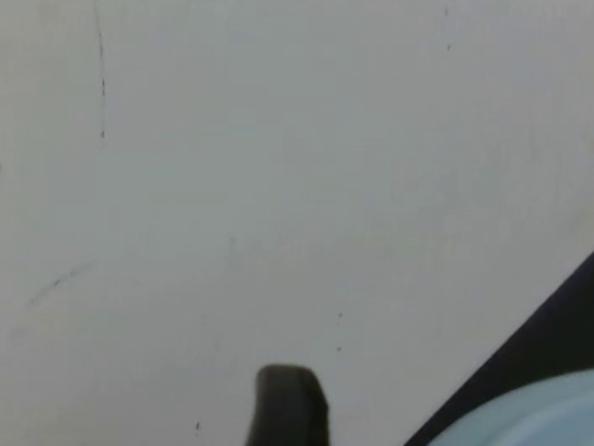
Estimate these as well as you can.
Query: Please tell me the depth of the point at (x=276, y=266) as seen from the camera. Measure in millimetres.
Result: I'd say 357mm.
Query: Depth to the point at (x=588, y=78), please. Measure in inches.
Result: About 20.8in from the camera.
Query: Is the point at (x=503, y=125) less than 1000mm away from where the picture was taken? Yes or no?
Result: Yes
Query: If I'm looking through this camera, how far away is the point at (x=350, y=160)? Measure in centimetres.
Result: I'd estimate 37.4cm.
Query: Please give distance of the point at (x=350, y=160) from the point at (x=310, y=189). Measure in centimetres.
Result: Approximately 2.4cm.
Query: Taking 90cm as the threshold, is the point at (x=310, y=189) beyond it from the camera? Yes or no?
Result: No
